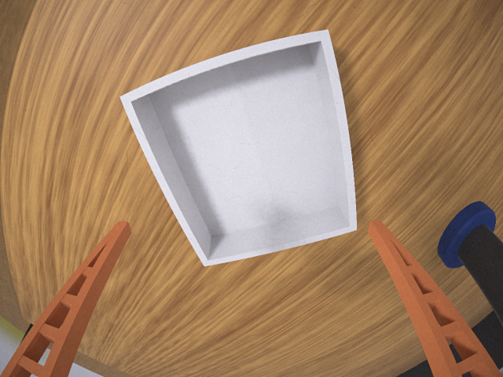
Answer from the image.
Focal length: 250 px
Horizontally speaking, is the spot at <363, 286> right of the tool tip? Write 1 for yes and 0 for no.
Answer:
1
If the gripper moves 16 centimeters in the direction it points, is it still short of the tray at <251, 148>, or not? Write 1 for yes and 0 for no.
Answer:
0
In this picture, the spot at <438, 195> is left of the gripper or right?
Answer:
right
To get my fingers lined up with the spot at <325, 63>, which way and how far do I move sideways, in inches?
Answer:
right by 1.6 inches
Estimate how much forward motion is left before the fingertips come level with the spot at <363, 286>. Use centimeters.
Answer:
around 8.6 centimeters
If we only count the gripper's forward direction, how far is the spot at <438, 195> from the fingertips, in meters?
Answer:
around 0.089 meters
